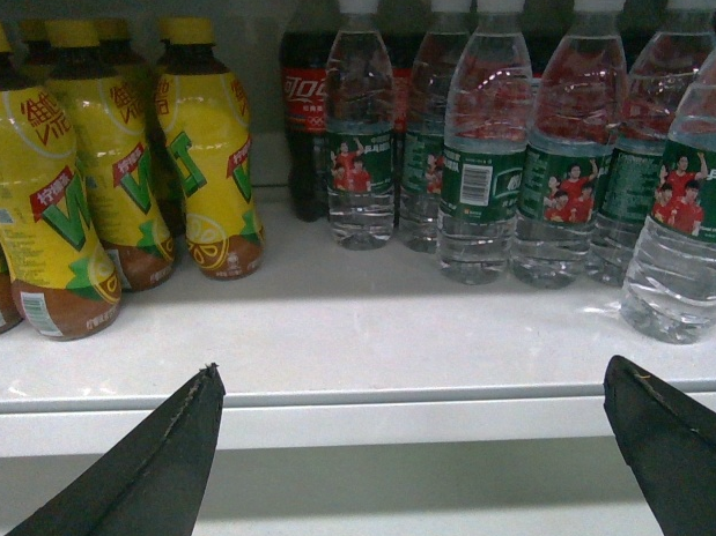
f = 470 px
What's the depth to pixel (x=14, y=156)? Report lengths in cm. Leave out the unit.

27.5

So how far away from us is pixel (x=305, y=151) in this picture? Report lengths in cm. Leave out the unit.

48.5

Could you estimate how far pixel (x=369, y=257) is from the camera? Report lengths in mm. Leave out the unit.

456

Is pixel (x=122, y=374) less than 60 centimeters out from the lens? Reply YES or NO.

YES

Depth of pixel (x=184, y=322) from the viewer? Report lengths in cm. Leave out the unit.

36.5

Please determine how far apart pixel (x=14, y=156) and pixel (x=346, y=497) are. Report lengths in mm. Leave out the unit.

412

